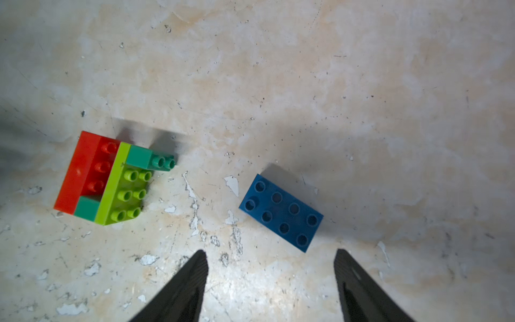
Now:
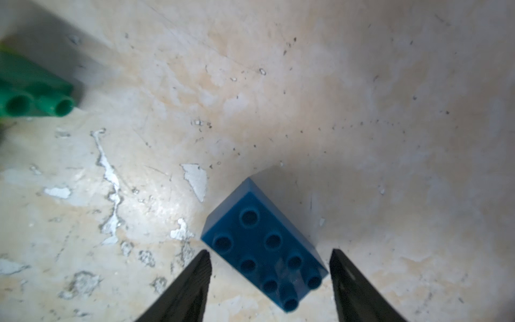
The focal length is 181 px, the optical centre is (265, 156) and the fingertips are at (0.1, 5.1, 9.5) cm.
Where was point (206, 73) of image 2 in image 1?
[226, 129]
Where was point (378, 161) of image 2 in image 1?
[338, 140]
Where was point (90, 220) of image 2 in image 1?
[185, 222]
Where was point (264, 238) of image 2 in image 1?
[271, 197]
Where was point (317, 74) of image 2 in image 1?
[280, 109]
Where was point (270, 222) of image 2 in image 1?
[272, 188]
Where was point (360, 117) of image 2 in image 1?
[314, 120]
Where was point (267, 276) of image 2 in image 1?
[280, 221]
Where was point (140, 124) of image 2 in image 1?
[202, 163]
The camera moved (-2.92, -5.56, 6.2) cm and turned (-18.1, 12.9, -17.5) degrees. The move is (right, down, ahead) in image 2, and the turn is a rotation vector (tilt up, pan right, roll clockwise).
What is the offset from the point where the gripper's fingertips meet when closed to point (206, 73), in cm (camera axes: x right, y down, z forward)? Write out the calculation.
In image 1: (226, 129)
Lens distortion: small
With the camera's turn undone = (226, 129) rotated by (18.1, -12.9, 17.5) degrees = (195, 41)
Shift in y = 41 − 73 = -32 px
Pixels from centre = 41 − 156 = -115 px
Depth = (focal length × move down − pixels from centre × move ahead) ÷ shift = (181 × (-5.56) − (-115) × 6.2) ÷ (-32) = (-1006.36 − (-713)) ÷ (-32) = -293.36 ÷ (-32) = 9.2 cm
Right of the camera ≈ -3.0 cm
Down from the camera ≈ -4.0 cm
Offset = (right, down, depth) − fingertips = (-3.0, -4.0, 9.2) − (0.1, 5.1, 9.5) = (-3.1, -9.1, -0.3) cm
Would the fingertips close on that exact spot? no
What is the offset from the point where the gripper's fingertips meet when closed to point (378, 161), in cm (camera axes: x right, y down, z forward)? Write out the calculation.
In image 1: (338, 140)
Lens distortion: small
With the camera's turn undone = (338, 140) rotated by (18.1, -12.9, 17.5) degrees = (307, 100)
Shift in x = 307 − 378 = -71 px
Pixels from centre = 307 − 265 = 42 px
Depth = (focal length × move right − pixels from centre × move ahead) ÷ shift = (181 × (-2.92) − 42 × 6.2) ÷ (-71) = (-528.52 − 260.4) ÷ (-71) = -788.92 ÷ (-71) = 11.1 cm
Right of the camera = (x − centre x) × depth ÷ focal length = (378 − 265) × 11.1 ÷ 181 = 6.9 cm
Down from the camera = (y − centre y) × depth ÷ focal length = (161 − 156) × 11.1 ÷ 181 = 0.3 cm
Offset = (right, down, depth) − fingertips = (6.9, 0.3, 11.1) − (0.1, 5.1, 9.5) = (6.8, -4.8, 1.6) cm
Would the fingertips close on that exact spot? no
